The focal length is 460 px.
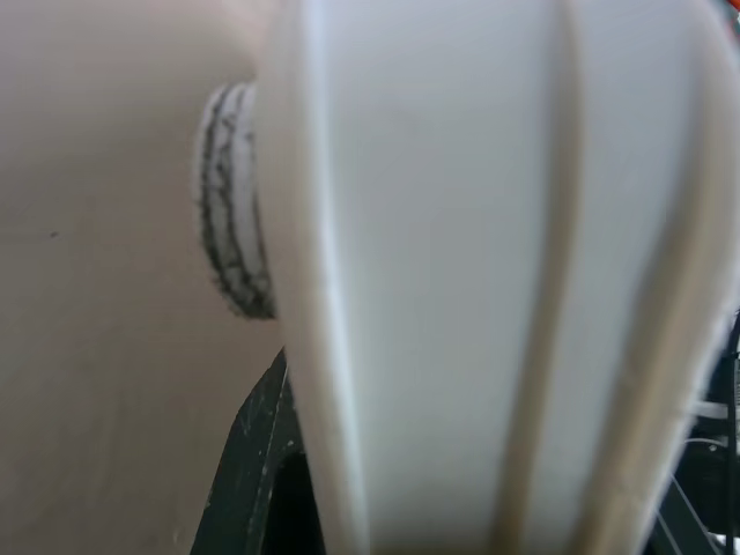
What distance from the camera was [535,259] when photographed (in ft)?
0.22

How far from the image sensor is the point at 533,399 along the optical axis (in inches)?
2.62

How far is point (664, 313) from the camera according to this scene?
76mm

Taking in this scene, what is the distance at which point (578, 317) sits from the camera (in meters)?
0.07

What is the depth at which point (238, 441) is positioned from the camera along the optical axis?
0.218 ft

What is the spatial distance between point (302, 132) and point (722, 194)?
7.1cm

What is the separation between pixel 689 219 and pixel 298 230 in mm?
65

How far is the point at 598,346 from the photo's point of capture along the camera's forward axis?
0.225 ft

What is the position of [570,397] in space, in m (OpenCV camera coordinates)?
(0.030, 0.017, 0.067)

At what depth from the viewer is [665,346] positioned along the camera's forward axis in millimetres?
80

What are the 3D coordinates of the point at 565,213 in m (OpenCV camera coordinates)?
(0.029, -0.010, 0.068)

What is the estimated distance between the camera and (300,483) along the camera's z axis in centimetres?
6.3

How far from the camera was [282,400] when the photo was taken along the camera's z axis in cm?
6.8

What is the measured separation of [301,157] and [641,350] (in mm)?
61

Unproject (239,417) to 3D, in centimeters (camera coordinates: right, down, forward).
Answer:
(-2.0, 2.1, 7.0)

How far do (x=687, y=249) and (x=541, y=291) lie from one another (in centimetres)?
3.2
